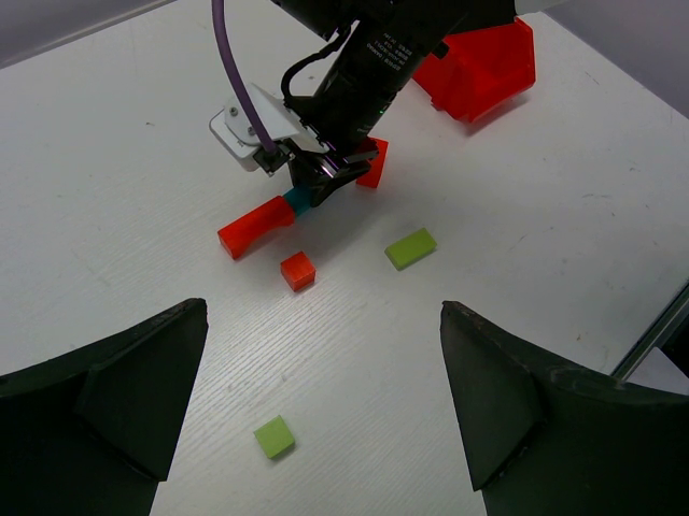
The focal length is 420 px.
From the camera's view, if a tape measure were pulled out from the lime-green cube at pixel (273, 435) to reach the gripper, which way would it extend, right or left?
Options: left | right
right
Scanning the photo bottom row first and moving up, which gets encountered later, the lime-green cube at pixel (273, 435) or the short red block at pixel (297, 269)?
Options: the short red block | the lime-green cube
the short red block
